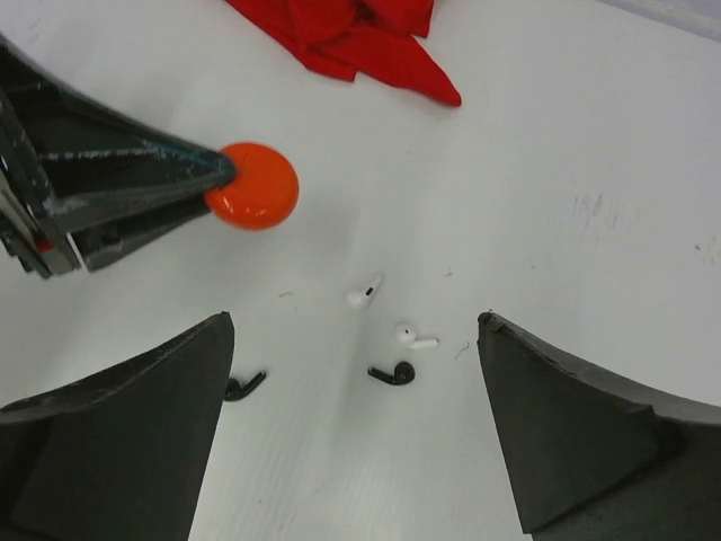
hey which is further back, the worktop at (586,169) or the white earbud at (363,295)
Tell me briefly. The worktop lies farther out.
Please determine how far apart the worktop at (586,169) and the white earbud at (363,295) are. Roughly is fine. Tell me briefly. It's about 236 mm.
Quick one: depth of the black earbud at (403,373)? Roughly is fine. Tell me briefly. I'd say 306 mm.
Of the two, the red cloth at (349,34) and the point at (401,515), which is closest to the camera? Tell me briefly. The point at (401,515) is the nearer one.
